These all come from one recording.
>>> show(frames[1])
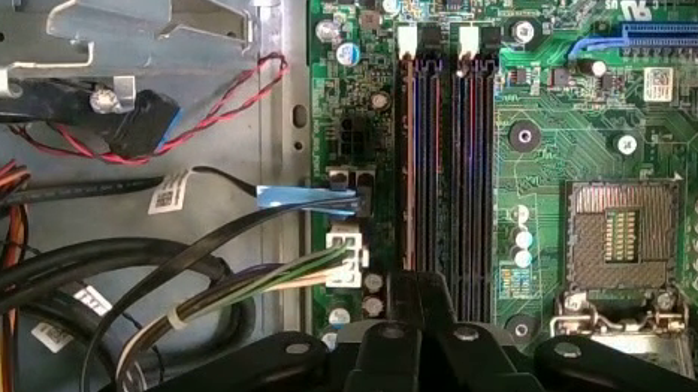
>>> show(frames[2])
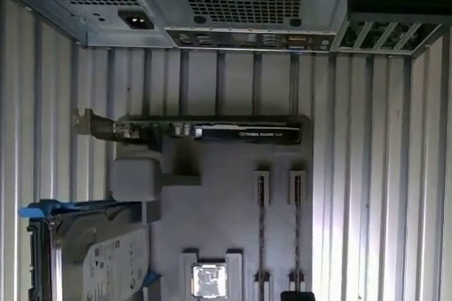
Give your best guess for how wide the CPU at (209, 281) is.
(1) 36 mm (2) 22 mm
1
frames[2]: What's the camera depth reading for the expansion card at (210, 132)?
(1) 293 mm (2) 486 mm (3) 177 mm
1
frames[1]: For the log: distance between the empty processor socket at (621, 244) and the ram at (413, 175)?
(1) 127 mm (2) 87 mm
2
